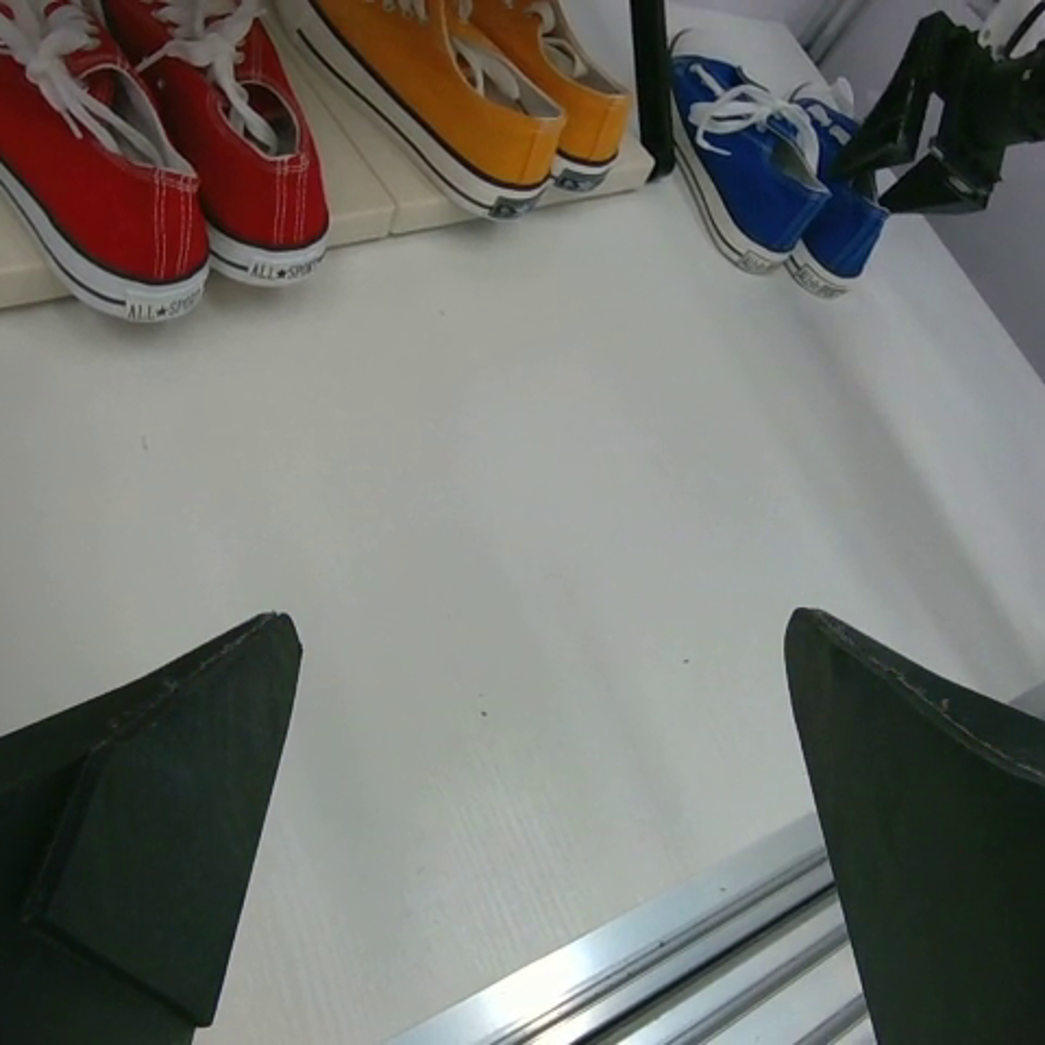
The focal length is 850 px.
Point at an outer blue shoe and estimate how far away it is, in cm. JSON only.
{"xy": [747, 142], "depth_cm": 64.4}
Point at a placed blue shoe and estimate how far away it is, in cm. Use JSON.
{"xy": [830, 260], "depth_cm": 65.8}
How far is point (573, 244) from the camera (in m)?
0.584
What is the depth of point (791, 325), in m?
0.644
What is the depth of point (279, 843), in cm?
33.5
